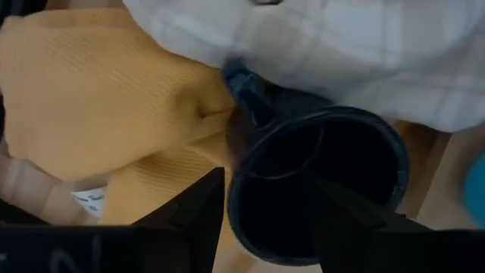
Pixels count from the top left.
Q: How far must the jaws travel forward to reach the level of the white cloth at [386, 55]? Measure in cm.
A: 5.2 centimetres
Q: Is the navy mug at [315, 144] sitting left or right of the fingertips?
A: right
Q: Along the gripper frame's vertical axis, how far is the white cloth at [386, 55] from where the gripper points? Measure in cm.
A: up 5.2 centimetres
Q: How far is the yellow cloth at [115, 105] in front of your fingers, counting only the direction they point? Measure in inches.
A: 2.6 inches
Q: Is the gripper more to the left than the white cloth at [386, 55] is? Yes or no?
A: yes
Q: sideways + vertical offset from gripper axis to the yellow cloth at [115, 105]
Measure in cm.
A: left 9.7 centimetres, up 2.1 centimetres
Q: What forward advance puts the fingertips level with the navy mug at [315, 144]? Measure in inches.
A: 3.4 inches
